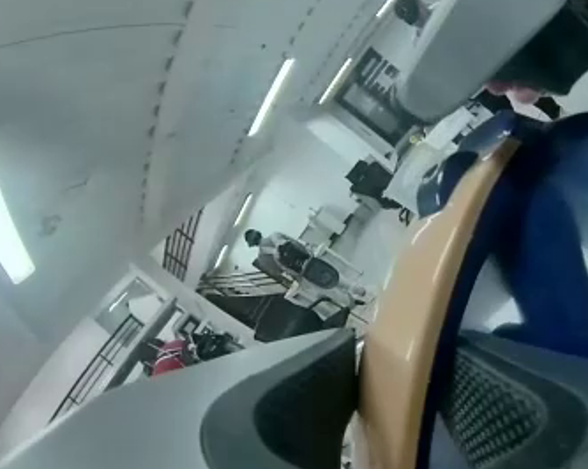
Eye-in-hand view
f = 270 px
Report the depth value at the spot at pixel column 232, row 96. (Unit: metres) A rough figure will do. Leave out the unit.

3.31

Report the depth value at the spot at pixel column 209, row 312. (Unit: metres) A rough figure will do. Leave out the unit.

3.32

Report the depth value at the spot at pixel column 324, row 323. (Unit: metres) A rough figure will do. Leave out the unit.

2.57

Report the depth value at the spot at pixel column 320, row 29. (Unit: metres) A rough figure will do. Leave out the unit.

3.58

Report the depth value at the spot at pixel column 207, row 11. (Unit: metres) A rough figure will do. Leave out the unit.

1.88

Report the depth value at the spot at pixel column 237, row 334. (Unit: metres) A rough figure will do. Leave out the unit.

3.23

